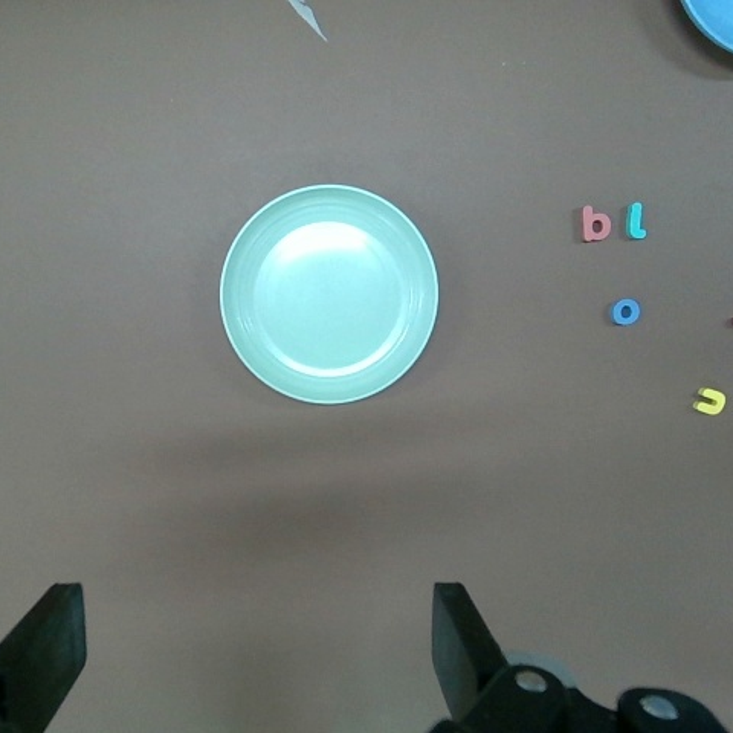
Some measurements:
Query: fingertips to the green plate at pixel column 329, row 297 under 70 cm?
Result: Yes
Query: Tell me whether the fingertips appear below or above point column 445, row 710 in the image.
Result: Above
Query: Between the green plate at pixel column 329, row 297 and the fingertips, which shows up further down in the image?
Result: The fingertips
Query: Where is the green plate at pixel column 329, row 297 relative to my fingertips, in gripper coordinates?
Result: 3.9 cm right, 9.9 cm up, 40.2 cm forward
